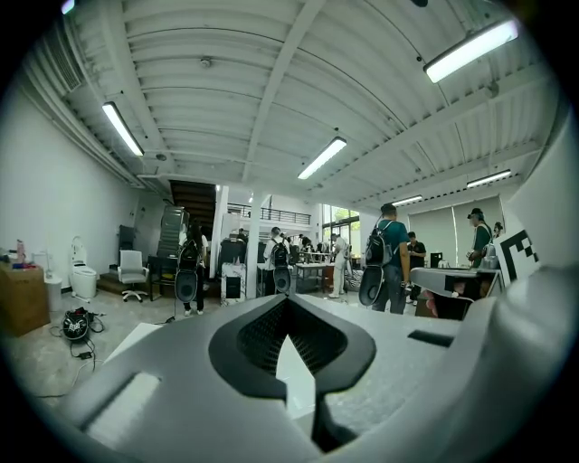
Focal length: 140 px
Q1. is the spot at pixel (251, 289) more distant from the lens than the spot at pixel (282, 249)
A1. yes

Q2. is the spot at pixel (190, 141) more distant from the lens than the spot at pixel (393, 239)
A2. yes

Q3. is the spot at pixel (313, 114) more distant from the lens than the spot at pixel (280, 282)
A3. no

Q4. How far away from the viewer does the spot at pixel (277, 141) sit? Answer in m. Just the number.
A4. 1.90

